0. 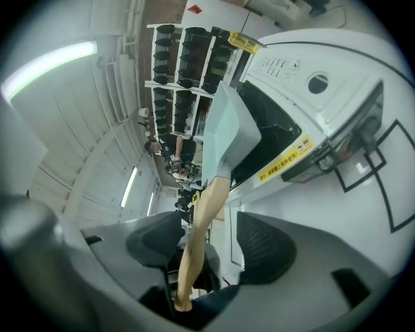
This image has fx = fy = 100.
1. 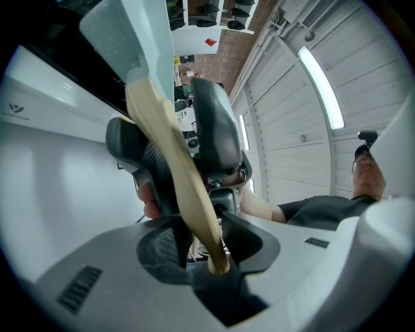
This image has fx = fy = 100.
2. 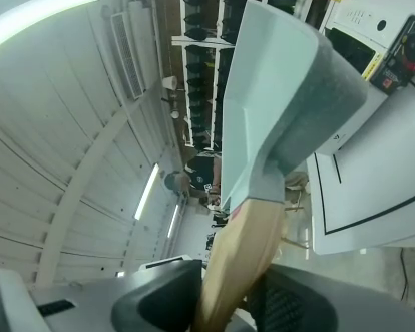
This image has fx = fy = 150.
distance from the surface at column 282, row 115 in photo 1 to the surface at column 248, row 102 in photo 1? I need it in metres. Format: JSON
{"answer_m": 1.19}
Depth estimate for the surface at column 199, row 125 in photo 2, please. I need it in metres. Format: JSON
{"answer_m": 2.49}
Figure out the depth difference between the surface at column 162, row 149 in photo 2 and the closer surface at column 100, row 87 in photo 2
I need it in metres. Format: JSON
{"answer_m": 2.16}
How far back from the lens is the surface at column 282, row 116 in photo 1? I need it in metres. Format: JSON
{"answer_m": 1.57}
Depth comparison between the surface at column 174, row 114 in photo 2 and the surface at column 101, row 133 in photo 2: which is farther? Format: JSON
{"answer": "surface at column 174, row 114 in photo 2"}
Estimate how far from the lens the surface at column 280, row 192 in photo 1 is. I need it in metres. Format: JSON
{"answer_m": 1.98}
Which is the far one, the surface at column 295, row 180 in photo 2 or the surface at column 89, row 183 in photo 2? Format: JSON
{"answer": "surface at column 89, row 183 in photo 2"}
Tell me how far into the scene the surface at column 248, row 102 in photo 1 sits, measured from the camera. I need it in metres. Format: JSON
{"answer_m": 2.39}
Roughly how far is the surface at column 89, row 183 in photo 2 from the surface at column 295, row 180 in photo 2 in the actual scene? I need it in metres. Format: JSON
{"answer_m": 2.49}
